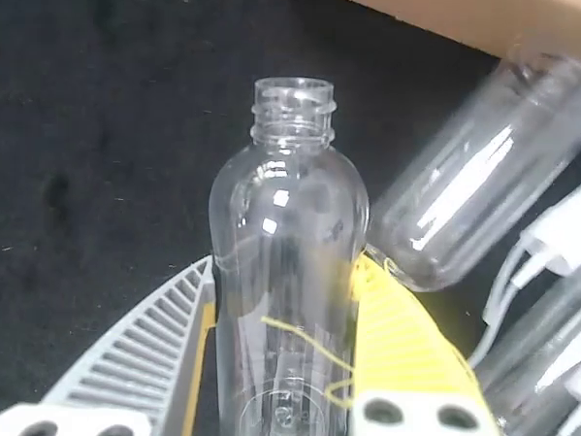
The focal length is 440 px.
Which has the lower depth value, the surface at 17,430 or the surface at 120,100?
the surface at 17,430

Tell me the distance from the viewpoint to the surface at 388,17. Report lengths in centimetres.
17.2 cm

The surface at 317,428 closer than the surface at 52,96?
yes

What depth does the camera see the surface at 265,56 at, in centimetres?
17.3 cm

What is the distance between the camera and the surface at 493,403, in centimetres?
17.5 cm

